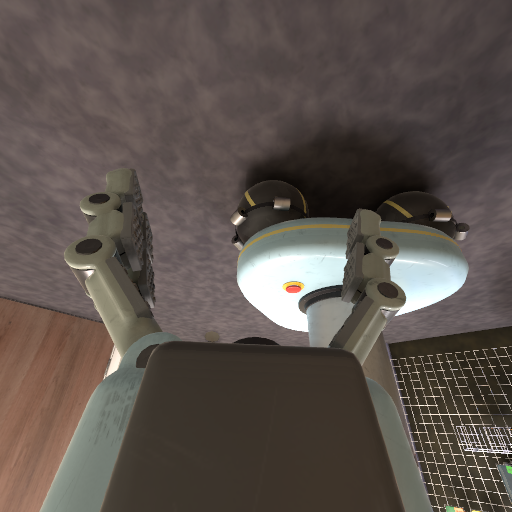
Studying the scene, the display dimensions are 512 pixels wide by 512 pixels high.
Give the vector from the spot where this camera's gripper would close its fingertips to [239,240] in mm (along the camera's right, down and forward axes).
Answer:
(-37, -13, 462)

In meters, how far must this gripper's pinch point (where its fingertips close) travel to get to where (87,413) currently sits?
0.114

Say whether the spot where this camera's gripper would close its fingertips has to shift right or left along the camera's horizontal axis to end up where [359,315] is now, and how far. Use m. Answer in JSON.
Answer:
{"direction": "right", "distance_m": 0.040}

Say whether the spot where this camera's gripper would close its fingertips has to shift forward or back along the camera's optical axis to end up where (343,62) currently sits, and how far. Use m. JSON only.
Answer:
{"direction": "forward", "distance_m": 0.275}

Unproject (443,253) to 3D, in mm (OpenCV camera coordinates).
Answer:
(345, -5, 457)

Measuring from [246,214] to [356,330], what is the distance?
18.55 inches

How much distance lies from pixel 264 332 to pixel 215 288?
2.359ft

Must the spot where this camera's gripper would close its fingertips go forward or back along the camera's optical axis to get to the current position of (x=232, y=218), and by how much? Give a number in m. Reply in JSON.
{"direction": "forward", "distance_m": 0.397}

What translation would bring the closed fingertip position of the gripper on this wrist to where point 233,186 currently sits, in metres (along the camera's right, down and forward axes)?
(-0.055, -0.156, 0.502)

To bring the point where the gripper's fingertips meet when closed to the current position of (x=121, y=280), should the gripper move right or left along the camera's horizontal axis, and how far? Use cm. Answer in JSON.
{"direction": "left", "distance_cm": 3.7}

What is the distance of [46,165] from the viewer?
0.602 meters

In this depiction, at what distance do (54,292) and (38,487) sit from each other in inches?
35.13

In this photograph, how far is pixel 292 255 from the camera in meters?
0.449

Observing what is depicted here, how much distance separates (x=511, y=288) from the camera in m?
1.094

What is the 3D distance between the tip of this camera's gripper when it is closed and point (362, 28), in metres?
0.436

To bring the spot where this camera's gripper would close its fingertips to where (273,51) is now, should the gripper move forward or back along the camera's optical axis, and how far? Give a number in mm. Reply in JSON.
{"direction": "forward", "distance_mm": 264}

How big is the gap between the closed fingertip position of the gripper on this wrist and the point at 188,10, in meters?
0.419

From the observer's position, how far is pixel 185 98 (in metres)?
0.470

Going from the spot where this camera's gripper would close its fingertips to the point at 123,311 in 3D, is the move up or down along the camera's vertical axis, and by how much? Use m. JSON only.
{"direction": "down", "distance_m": 0.039}

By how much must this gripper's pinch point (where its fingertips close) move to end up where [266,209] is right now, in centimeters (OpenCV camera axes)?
(2.5, -7.3, 37.7)
